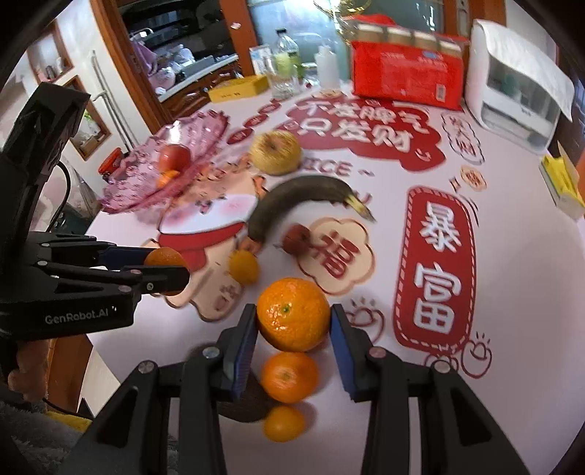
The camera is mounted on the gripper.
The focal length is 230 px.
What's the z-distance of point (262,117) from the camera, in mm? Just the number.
439
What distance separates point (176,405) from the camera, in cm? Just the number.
16.5
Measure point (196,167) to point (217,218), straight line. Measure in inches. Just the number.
3.1
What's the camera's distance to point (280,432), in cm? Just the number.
13.0
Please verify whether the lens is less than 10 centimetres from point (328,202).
No.
